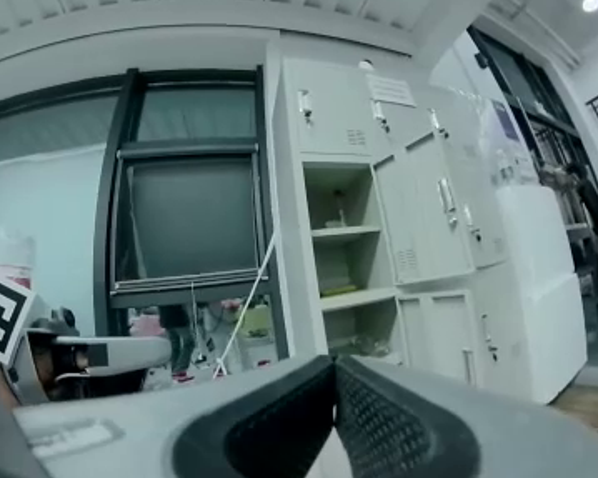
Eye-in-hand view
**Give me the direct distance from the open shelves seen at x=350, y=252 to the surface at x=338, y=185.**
About 30.3 centimeters.

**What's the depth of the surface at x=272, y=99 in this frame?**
About 136.4 centimeters.

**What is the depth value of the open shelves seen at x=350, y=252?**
About 111.0 centimeters.

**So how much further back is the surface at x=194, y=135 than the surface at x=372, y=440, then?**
About 156.2 centimeters.

